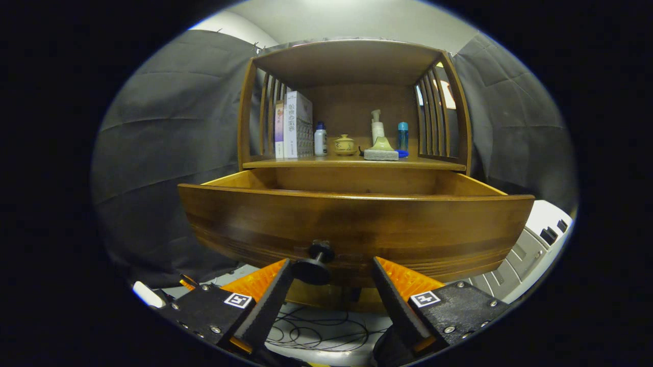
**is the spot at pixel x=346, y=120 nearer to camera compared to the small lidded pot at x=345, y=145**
Nope.

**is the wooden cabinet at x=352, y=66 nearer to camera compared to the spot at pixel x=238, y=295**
Nope.

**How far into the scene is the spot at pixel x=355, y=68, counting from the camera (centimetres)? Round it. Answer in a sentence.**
The distance from the camera to the spot at pixel x=355, y=68 is 43 centimetres.

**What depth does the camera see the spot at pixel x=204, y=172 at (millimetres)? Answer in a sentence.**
The z-distance from the camera to the spot at pixel x=204, y=172 is 758 millimetres.

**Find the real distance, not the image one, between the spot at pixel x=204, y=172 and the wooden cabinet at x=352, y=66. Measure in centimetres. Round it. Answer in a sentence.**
distance from the spot at pixel x=204, y=172 to the wooden cabinet at x=352, y=66 is roughly 95 centimetres

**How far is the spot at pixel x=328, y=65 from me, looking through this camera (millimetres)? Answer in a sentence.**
In this image, the depth of the spot at pixel x=328, y=65 is roughly 414 millimetres.

